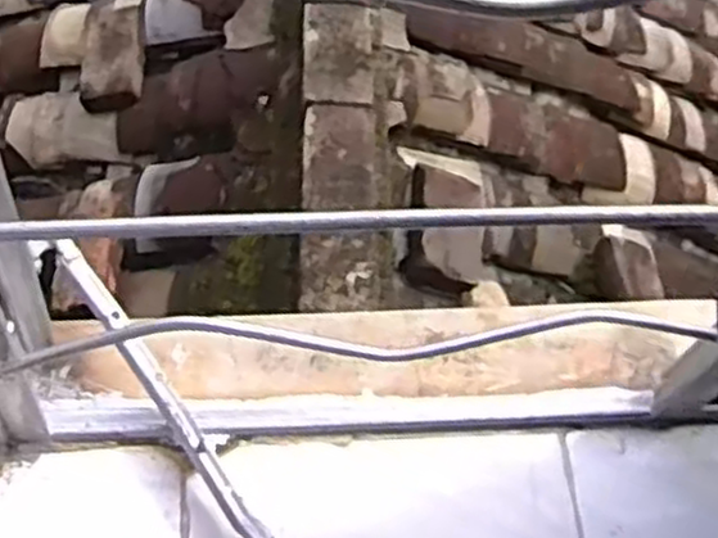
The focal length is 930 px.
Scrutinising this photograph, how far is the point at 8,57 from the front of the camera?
7.226 ft

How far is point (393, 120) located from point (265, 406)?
4.123 ft

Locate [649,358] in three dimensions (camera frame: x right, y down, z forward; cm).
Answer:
(23.3, 7.2, 77.9)

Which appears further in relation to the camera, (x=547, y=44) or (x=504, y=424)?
(x=547, y=44)

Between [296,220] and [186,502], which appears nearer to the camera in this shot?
[296,220]

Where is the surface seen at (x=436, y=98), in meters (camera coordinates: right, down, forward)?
(0.159, -0.355, 1.930)

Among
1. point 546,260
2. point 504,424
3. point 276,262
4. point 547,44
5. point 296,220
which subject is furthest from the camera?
point 547,44

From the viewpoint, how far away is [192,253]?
1723 millimetres

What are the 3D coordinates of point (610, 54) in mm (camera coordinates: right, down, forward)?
(663, -569, 2489)

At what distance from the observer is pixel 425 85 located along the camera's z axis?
1.95 meters

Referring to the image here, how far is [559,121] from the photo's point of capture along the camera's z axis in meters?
2.12

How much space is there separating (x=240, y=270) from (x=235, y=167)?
23.1 cm

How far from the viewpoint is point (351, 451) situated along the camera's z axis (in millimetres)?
695

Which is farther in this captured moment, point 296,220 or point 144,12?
point 144,12

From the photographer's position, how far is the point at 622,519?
0.70 metres

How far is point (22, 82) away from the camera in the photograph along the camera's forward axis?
2.18m

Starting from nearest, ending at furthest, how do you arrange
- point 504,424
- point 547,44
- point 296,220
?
point 296,220, point 504,424, point 547,44

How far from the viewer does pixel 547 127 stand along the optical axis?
2101mm

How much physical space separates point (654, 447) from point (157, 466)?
14.54 inches

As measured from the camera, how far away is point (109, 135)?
1.97 meters

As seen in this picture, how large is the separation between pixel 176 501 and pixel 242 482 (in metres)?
0.05

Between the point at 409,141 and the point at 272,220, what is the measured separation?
1.51 meters

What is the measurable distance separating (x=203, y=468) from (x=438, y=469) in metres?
0.17
